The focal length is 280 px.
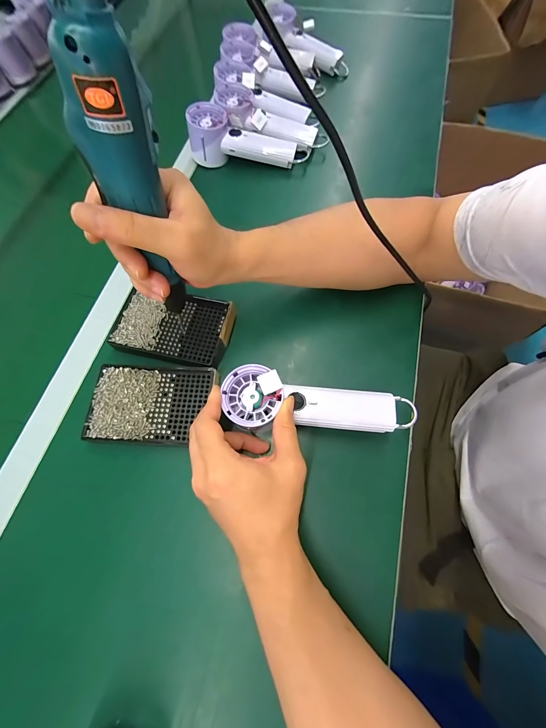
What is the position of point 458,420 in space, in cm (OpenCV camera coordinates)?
(30.6, 9.3, 45.7)

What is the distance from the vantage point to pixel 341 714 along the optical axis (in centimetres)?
18.1

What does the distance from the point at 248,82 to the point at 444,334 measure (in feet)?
2.58

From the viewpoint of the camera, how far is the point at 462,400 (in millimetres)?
446

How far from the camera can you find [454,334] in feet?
2.76

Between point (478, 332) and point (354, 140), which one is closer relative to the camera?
point (354, 140)

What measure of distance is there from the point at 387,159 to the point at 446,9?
1.482 feet

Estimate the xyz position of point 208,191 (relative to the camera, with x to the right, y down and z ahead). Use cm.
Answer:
(-11.5, -30.9, 49.5)

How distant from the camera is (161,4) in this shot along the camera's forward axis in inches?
36.95

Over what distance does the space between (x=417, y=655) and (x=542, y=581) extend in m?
0.86

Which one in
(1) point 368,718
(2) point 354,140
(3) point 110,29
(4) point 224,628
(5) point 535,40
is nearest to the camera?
(3) point 110,29

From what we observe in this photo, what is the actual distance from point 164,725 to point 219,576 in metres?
0.13

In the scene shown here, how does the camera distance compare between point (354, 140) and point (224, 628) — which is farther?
point (354, 140)

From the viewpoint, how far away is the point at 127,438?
300 mm

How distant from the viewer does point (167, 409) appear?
31.5 centimetres

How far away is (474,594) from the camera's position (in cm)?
37.2

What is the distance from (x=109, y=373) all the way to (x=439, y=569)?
49.0 cm

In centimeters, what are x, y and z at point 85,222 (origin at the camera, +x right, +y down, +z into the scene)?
(-11.9, -9.0, 17.6)

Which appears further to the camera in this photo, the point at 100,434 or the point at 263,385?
the point at 100,434

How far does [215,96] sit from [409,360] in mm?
520

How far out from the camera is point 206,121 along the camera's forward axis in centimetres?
43.8

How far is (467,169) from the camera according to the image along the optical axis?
3.302 feet

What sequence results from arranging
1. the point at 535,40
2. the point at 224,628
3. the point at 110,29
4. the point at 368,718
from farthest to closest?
the point at 535,40 > the point at 224,628 > the point at 368,718 > the point at 110,29
